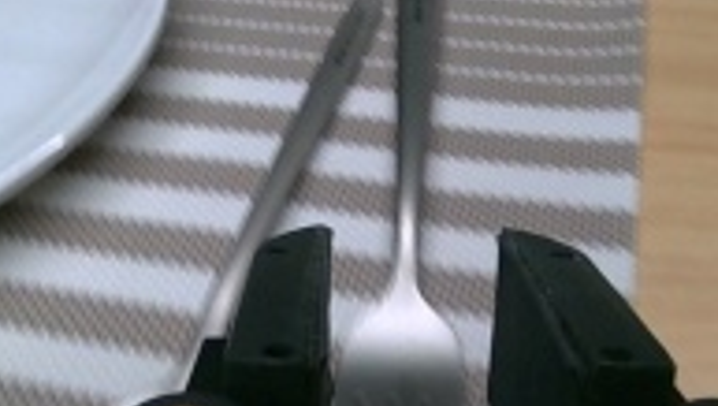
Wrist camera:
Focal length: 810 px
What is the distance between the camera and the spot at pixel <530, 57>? ~0.220m
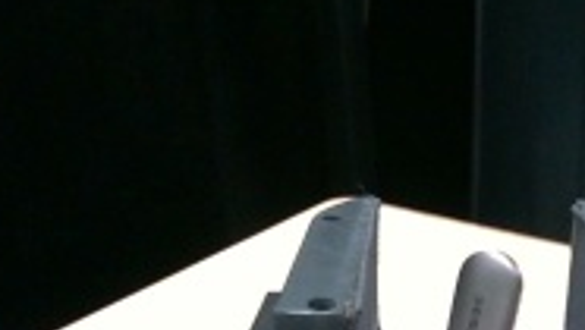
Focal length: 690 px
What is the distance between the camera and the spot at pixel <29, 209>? ~1.223m
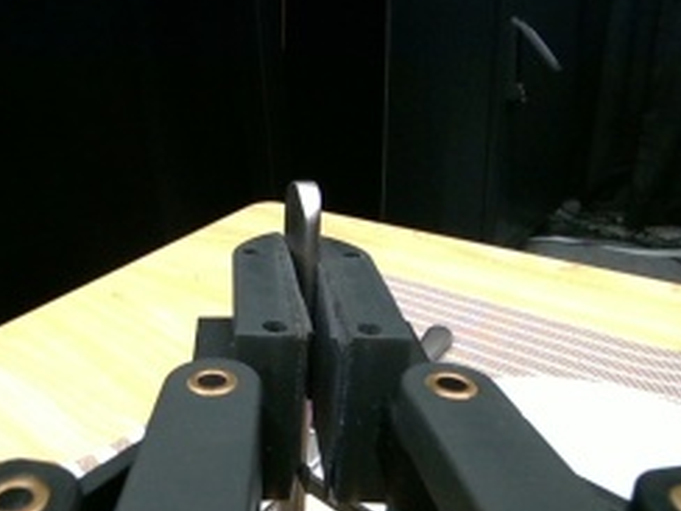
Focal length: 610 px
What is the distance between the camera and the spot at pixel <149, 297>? ~0.493m
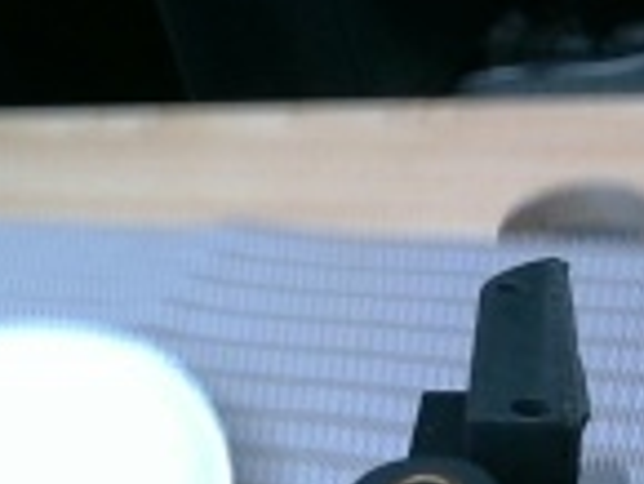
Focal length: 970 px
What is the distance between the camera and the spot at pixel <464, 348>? ~0.255m
